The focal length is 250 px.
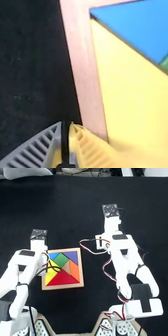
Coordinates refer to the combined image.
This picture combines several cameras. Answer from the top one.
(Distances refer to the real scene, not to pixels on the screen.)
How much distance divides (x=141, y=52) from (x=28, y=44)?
46mm

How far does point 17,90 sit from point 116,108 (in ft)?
0.14

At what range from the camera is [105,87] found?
0.11 metres

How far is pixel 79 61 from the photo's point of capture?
0.11 meters

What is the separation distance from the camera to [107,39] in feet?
0.34

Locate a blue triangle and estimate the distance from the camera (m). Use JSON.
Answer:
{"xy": [157, 21], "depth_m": 0.101}

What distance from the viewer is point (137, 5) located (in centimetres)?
9.9

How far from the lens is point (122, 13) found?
10.0cm

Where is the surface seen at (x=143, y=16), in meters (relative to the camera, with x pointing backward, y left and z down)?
(-0.100, -0.023, -0.026)

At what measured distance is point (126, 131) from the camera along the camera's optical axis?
0.12 metres

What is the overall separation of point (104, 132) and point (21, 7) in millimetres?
63

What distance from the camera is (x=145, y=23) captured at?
10.1cm

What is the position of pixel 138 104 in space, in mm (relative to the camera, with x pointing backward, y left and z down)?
(-111, -24, 9)

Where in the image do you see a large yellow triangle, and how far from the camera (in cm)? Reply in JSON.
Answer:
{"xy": [145, 123], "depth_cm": 11.3}

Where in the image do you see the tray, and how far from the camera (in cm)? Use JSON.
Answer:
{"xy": [81, 61], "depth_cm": 10.7}

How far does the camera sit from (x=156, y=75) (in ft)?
0.35

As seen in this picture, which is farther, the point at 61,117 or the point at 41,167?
the point at 61,117
